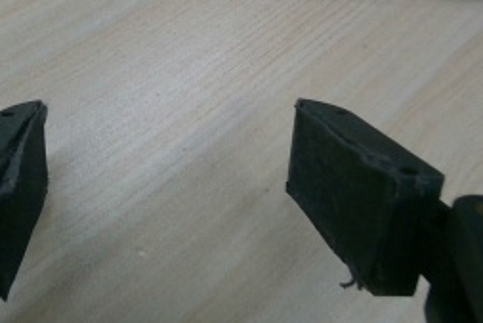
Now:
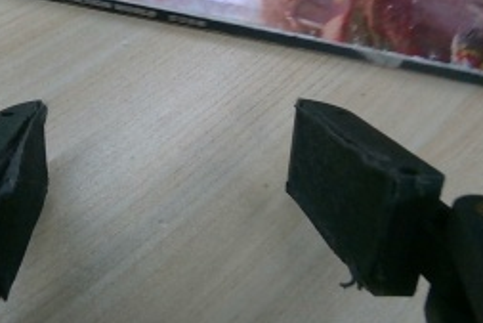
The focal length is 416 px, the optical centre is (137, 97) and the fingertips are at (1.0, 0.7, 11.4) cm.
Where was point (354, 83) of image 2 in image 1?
[366, 27]
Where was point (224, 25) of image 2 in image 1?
out of view
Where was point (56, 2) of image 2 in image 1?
out of view
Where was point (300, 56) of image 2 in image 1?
out of view
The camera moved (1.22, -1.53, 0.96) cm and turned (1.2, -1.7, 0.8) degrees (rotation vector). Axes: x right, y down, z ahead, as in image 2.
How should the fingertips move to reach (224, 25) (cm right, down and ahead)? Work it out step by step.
Same point in image 1: out of view, so can't triangulate
Depth ≈ 13.8 cm
Right of the camera = (x - centre x) × depth / focal length = (224 - 137) × 13.8 / 416 = 2.9 cm
Down from the camera = (y - centre y) × depth / focal length = (25 - 97) × 13.8 / 416 = -2.4 cm
From the fingertips = (right, down, depth) - fingertips = (2.9, -2.4, 13.8) - (1.0, 0.7, 11.4) = (1.9, -3.1, 2.4) cm
Between the fingers? no
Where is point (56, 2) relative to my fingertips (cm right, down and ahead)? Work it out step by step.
Same point in image 1: out of view, so can't triangulate
Depth ≈ 14.3 cm
Right of the camera = (x - centre x) × depth / focal length = (56 - 137) × 14.3 / 416 = -2.8 cm
Down from the camera = (y - centre y) × depth / focal length = (2 - 97) × 14.3 / 416 = -3.3 cm
From the fingertips = (right, down, depth) - fingertips = (-2.8, -3.3, 14.3) - (1.0, 0.7, 11.4) = (-3.8, -4.0, 2.9) cm
Between the fingers? no
